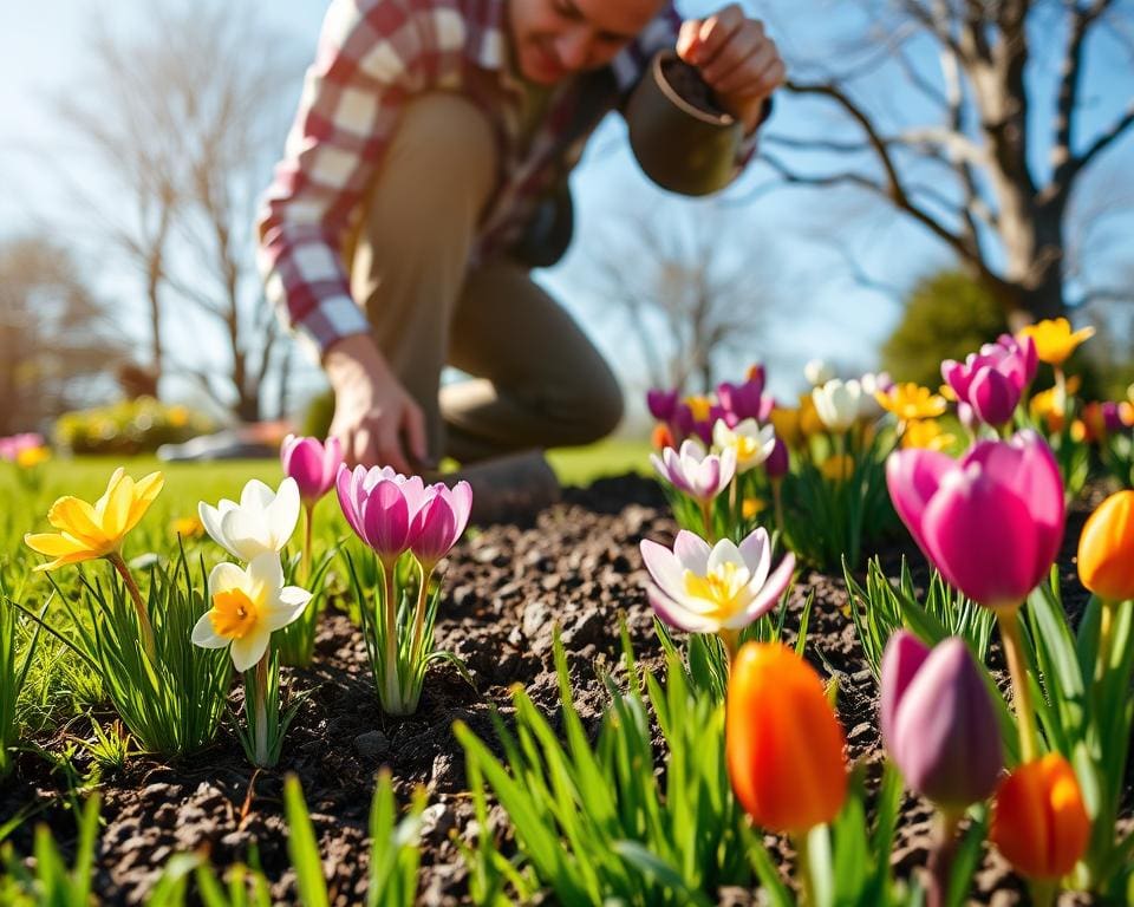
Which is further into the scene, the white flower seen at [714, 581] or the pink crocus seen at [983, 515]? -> The white flower is further away.
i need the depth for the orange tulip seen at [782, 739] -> Looks like 38.5 centimeters.
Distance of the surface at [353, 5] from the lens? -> 121.9 centimeters or so.
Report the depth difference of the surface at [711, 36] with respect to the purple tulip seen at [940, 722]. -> 65.1 centimeters.
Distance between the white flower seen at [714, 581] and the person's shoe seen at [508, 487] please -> roughly 97.1 centimeters
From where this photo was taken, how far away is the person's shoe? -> About 148.0 centimeters from the camera.
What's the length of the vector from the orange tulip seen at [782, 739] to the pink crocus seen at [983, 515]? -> It's about 10.7 centimeters.
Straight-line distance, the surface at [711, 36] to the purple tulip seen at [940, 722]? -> Around 79.3 centimeters, point to point.
